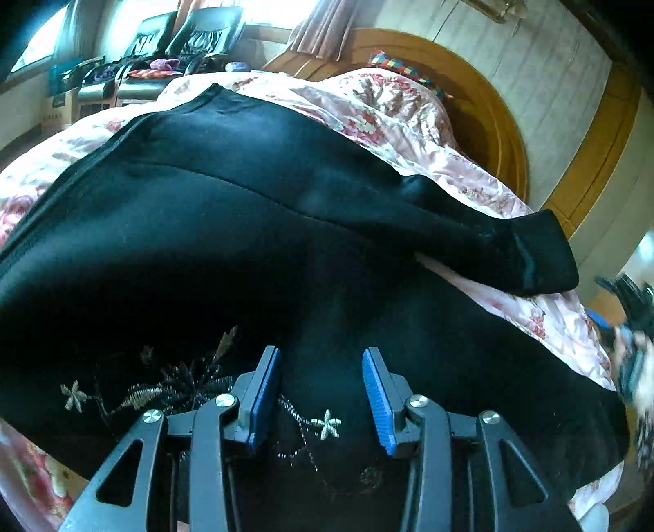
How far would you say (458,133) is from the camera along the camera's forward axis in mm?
1308

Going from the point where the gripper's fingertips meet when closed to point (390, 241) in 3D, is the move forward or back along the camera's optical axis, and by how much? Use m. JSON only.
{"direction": "forward", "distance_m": 0.063}

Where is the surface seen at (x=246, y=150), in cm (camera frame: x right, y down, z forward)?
(-6.2, -11.1, 18.0)

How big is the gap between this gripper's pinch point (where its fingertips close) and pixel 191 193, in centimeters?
12.0

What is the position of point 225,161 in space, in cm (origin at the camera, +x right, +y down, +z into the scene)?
(-7.2, -9.4, 16.3)

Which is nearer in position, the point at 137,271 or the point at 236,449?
the point at 236,449

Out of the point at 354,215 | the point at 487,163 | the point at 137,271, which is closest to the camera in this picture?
the point at 137,271

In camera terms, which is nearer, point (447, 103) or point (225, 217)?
point (225, 217)

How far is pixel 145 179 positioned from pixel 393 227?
188mm

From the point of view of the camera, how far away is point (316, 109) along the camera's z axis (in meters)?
0.394

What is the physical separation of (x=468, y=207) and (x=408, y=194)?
0.149 metres

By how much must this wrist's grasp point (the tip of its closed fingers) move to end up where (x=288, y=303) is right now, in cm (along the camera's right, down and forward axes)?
(-1.8, -2.5, 1.1)

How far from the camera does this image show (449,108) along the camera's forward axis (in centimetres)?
120.8

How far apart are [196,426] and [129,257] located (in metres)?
0.084

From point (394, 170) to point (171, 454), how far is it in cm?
38.1

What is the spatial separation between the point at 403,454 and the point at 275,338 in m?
0.092

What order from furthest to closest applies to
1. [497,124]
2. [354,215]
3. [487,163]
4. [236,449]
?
1. [487,163]
2. [497,124]
3. [354,215]
4. [236,449]

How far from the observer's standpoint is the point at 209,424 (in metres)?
0.063

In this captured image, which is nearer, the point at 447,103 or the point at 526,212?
the point at 526,212

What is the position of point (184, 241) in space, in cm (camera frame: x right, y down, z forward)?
(-6.8, -2.2, 11.1)

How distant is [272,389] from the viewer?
0.312 ft

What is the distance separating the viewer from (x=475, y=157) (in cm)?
138.9

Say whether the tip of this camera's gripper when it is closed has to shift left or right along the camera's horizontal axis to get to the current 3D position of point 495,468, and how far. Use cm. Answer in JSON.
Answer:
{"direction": "right", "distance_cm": 4.7}

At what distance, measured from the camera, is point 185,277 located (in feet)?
0.357

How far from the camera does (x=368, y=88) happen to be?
0.933 metres

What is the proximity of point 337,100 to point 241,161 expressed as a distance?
44.0 cm

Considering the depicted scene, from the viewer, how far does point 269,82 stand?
0.414 meters
